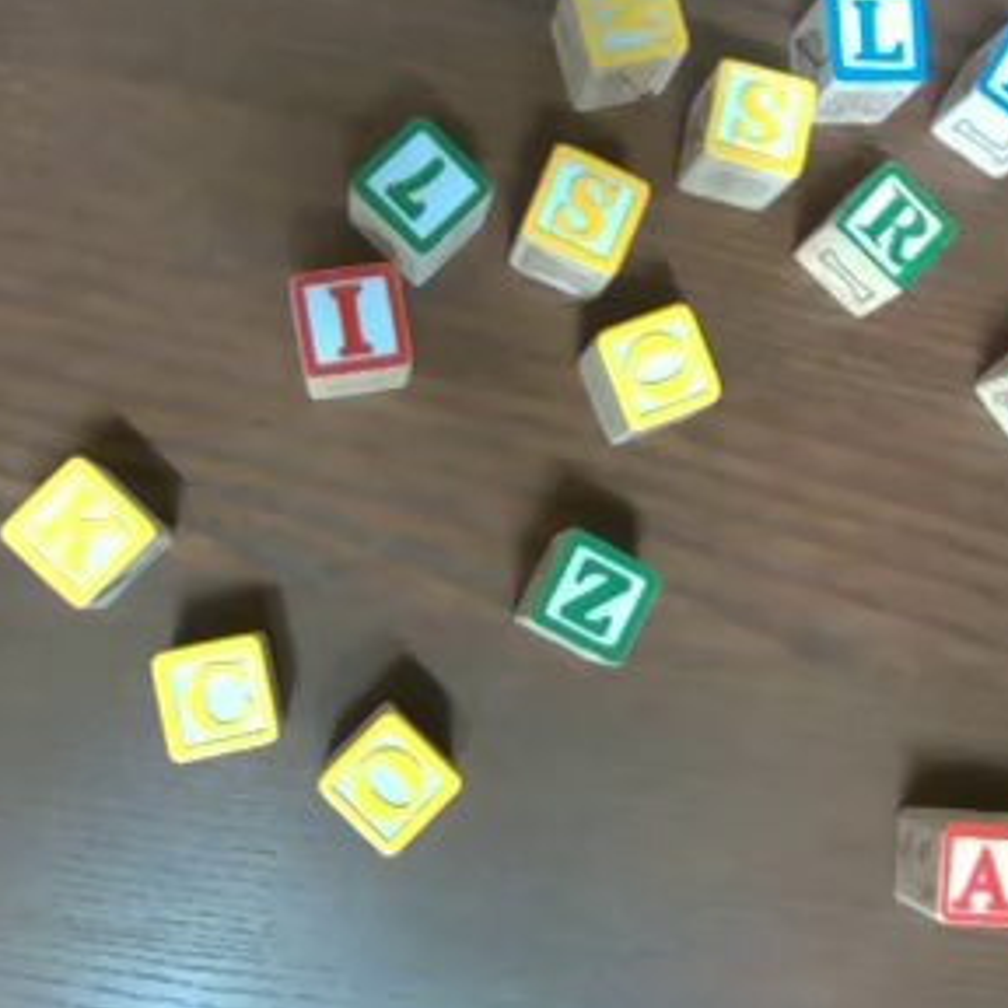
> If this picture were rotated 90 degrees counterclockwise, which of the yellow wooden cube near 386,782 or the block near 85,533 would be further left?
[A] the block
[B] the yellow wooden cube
[A]
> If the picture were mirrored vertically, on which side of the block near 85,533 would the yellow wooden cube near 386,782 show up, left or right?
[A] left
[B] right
[B]
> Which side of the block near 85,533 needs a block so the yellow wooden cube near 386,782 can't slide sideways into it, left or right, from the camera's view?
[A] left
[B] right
[B]
